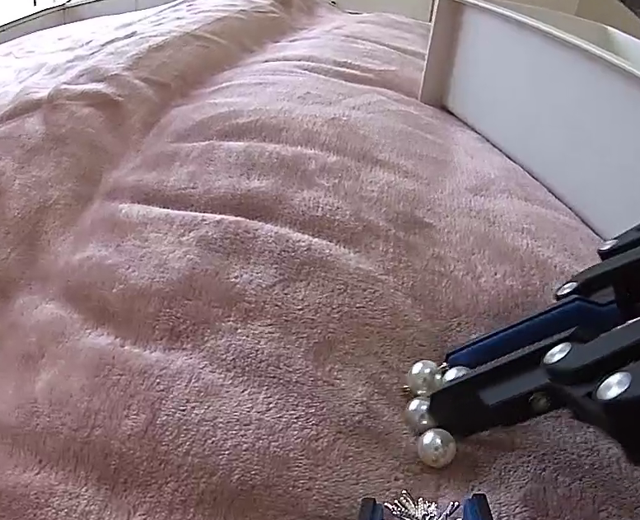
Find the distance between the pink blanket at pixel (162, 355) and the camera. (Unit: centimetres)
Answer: Roughly 15.1 centimetres.
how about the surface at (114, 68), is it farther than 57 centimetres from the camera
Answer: no
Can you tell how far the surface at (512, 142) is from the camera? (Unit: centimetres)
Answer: About 32.0 centimetres.
